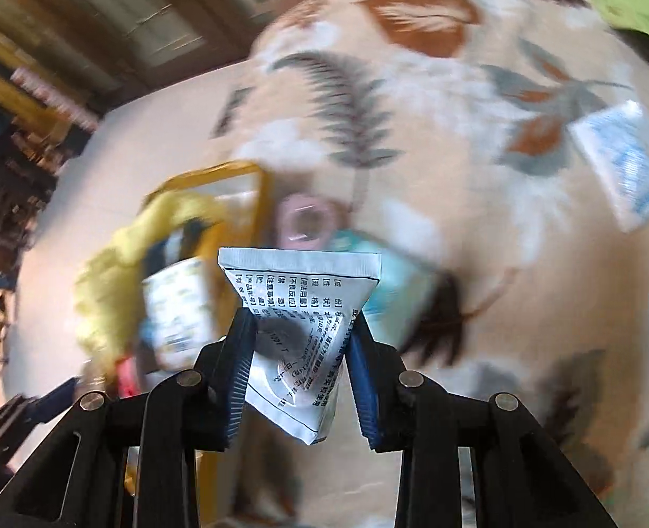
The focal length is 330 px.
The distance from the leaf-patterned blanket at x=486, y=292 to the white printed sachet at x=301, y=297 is 13 cm.
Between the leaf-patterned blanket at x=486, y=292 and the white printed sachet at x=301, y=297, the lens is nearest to the white printed sachet.
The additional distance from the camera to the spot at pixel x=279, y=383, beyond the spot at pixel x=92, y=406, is 5 cm.
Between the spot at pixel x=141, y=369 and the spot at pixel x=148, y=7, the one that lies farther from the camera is the spot at pixel x=148, y=7.
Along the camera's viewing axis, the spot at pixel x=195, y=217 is 25 cm out.
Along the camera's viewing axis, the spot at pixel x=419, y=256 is 21 cm out.
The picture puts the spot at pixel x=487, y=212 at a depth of 19 cm.
